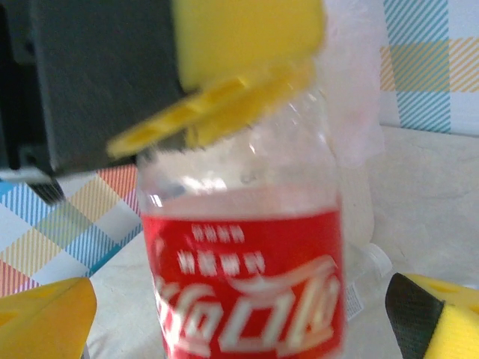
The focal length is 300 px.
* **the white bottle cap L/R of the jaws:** right
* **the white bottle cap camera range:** 357 mm
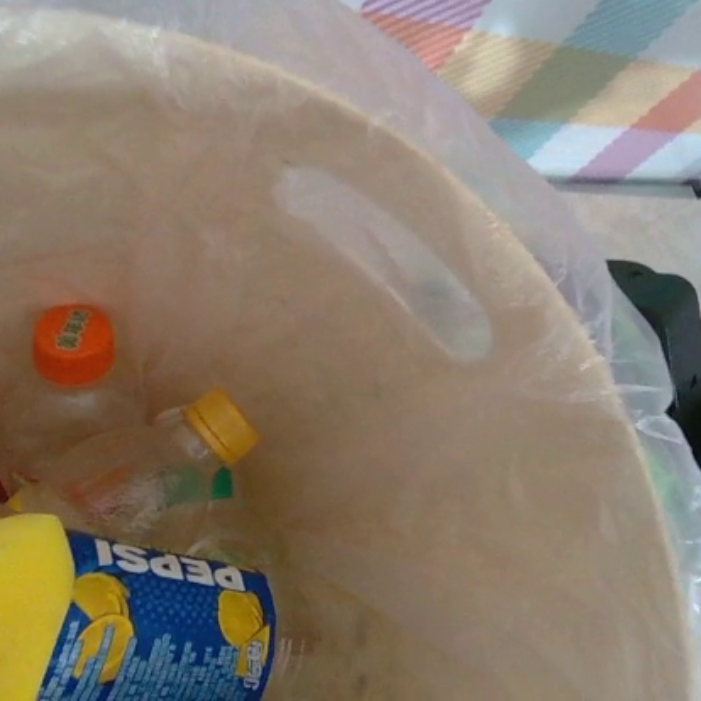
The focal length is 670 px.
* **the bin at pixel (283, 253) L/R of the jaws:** left
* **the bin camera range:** 233 mm
